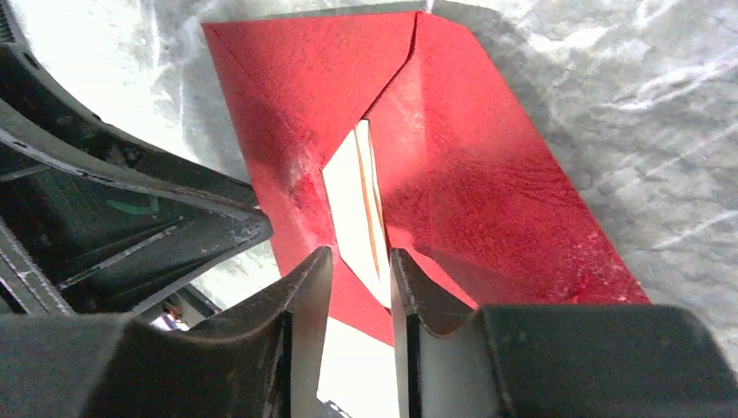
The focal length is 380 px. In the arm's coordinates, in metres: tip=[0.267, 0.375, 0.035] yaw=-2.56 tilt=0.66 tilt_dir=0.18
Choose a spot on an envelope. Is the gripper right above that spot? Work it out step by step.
Envelope: at (490, 221)
Going straight down, the gripper lands at: (384, 233)
Offset right in the picture ≈ 0.041 m
Offset up in the picture ≈ 0.024 m
Picture right, in the arm's axes = (cos(yaw), sin(yaw)) = (cos(-2.56), sin(-2.56)) = (-0.836, -0.549)
Picture up, in the arm's axes = (-sin(yaw), cos(yaw)) = (0.549, -0.836)
Move = offset right * picture right + offset up * picture up = 0.041 * (-0.836, -0.549) + 0.024 * (0.549, -0.836) = (-0.021, -0.043) m
Target = tip + move = (0.267, 0.375) + (-0.021, -0.043) = (0.246, 0.332) m
Length of the move = sqrt((-0.021)^2 + (-0.043)^2) = 0.048 m
Lined up (within 0.02 m)? 0.048 >= 0.02, so no
